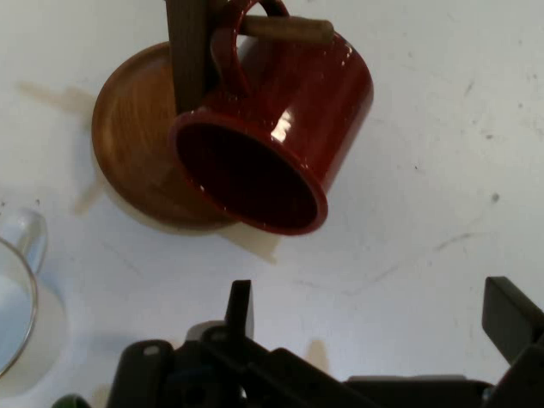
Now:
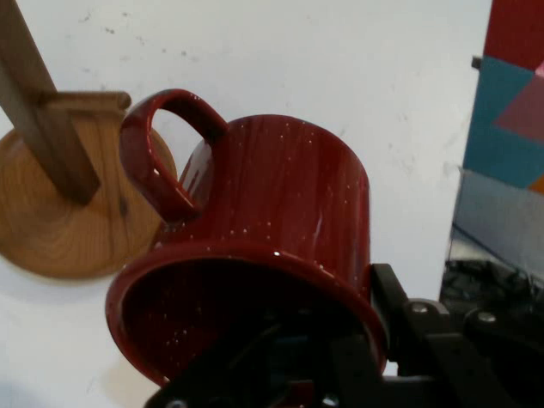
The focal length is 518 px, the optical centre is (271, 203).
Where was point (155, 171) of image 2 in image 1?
moved
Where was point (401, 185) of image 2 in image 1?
[533, 147]
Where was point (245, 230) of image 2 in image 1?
moved
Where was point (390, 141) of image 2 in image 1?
[520, 100]
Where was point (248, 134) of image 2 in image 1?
moved
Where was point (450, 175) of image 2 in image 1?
out of view
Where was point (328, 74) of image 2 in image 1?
[452, 23]
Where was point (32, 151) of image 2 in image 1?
[176, 80]
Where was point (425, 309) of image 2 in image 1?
on the gripper
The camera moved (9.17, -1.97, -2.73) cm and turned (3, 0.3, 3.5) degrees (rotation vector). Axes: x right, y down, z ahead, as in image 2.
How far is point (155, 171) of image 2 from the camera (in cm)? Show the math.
In image 1: it moved, so can't triangulate
Depth: about 14.2 cm
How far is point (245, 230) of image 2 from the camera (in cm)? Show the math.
In image 1: it moved, so can't triangulate
Depth: about 13.8 cm
